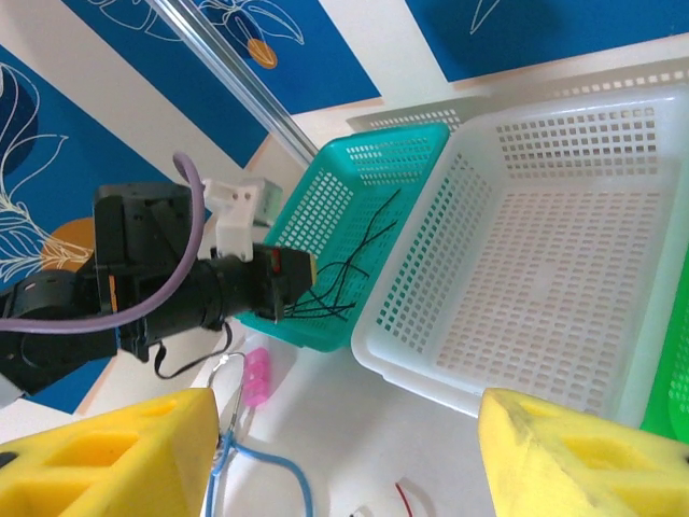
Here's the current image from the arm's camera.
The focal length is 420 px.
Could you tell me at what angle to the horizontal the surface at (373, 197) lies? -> 5 degrees.
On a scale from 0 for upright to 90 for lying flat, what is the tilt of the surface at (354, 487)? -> 90 degrees.
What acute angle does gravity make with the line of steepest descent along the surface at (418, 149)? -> 10 degrees.
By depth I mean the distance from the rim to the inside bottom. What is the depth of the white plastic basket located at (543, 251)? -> 0.10 metres.
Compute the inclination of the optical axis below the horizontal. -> 38 degrees.
